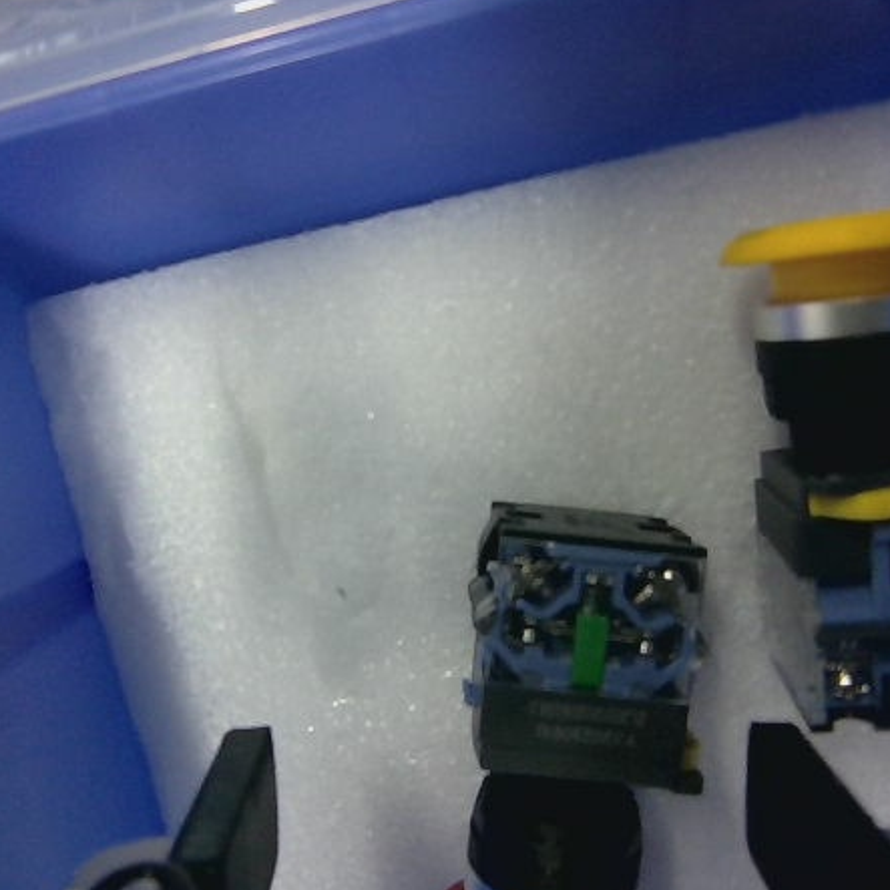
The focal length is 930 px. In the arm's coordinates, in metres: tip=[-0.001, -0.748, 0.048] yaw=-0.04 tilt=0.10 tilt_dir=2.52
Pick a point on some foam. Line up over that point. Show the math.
Foam: pixel (296, 418)
Where the gripper would land: (505, 761)
Error right in the image ~ -0.039 m
Error up in the image ~ 0.058 m
Image right, in the arm's axes = (cos(yaw), sin(yaw)) = (cos(-0.04), sin(-0.04)) = (0.999, -0.040)
Image up, in the arm's axes = (-sin(yaw), cos(yaw)) = (0.040, 0.999)
Move = error right * image right + error up * image up = -0.039 * (0.999, -0.040) + 0.058 * (0.040, 0.999) = (-0.037, 0.060) m
Target = tip + move = (-0.001, -0.748) + (-0.037, 0.060) = (-0.038, -0.688) m
Distance to move = sqrt((-0.037)**2 + 0.060**2) = 0.070 m
Lined up before moving (within 0.02 m)? 0.070 >= 0.02, so no
